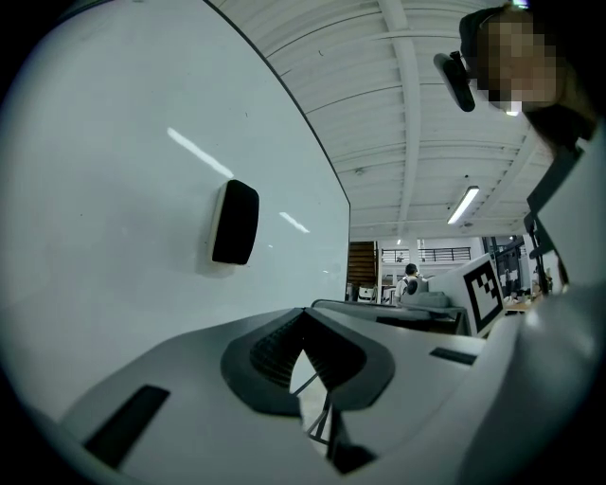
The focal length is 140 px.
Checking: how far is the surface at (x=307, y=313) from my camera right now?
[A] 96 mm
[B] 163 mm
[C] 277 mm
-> A
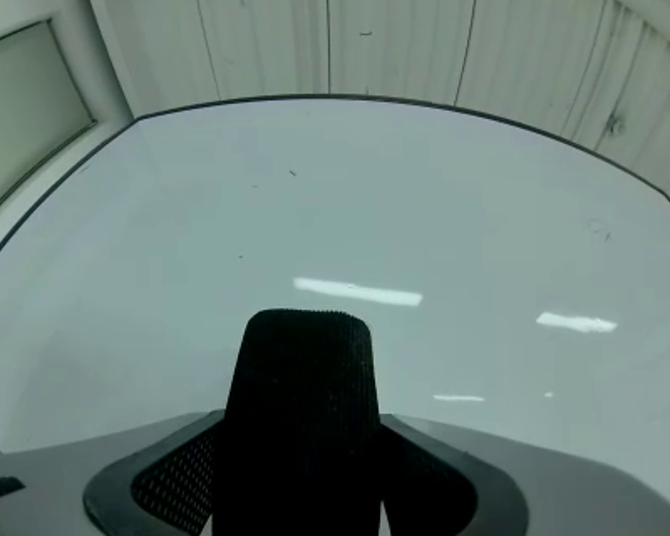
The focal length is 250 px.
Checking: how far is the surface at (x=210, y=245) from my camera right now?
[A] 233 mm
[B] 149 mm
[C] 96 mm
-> A
